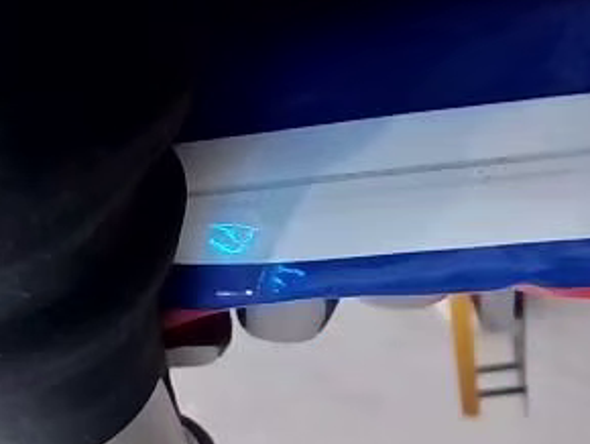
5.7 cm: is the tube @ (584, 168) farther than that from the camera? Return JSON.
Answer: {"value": true}
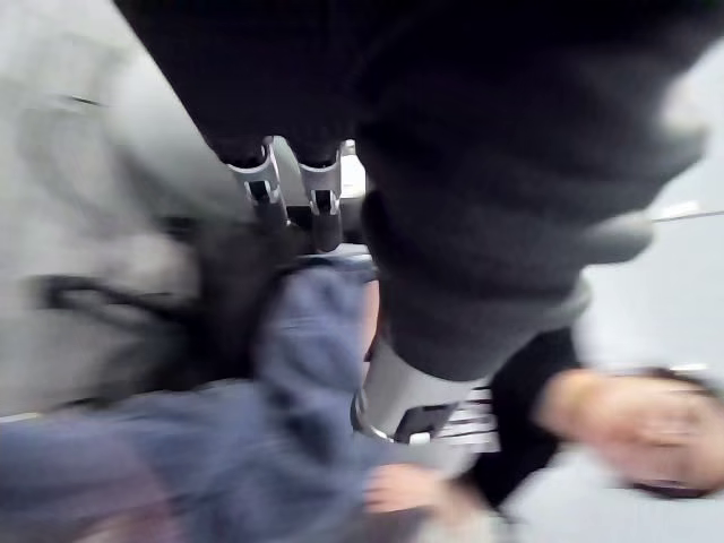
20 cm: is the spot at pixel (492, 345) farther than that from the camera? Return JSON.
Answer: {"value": false}
